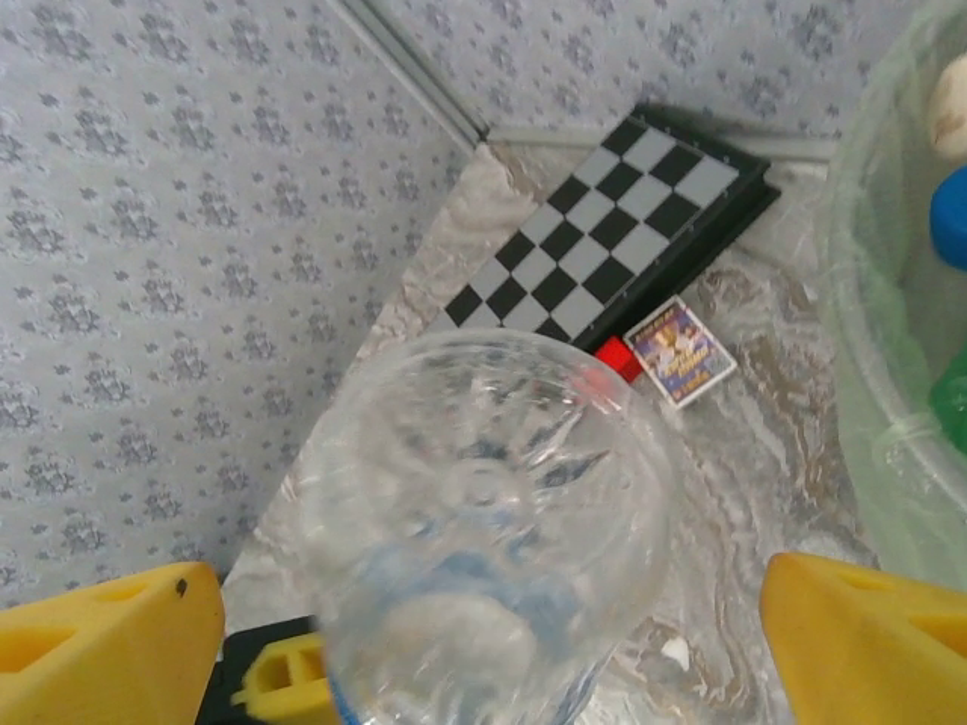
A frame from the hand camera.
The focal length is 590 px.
1. lateral delta fingertips to the small picture card
Report lengths in cm.
right 16.3 cm
2. How far ahead of your fingertips is the small picture card, counting only the way the gripper faces in cm?
37.8 cm
